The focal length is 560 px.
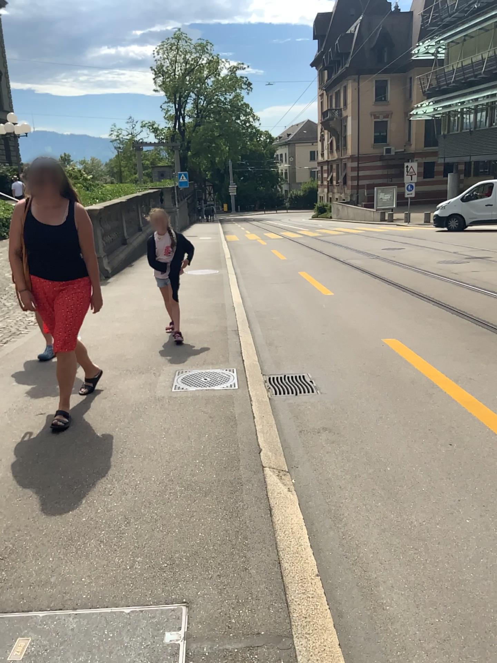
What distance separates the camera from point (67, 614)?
6.32 feet

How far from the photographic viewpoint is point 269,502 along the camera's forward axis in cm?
263

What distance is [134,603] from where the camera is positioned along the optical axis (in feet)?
6.50

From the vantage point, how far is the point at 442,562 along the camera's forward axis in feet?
7.54

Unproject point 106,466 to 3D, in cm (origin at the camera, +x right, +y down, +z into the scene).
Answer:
(-77, 77, 303)

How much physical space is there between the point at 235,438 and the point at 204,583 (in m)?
1.29

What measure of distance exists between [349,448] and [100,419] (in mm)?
1622

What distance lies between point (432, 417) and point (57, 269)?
2661 mm

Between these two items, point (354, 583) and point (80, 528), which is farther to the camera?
point (80, 528)

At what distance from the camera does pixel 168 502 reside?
2.65m

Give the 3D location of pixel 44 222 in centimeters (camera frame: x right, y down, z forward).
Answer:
(-128, -64, 351)

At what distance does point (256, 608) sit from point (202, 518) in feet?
2.07

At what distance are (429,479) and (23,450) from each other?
2.28 meters

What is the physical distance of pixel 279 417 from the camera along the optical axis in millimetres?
3926

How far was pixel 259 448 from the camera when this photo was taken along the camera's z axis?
10.4 ft

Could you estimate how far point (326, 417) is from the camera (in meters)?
3.83

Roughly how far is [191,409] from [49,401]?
1.09 m

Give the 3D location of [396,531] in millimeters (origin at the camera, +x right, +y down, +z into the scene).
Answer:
(674, 937, 2521)

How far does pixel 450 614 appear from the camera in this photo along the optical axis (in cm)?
201
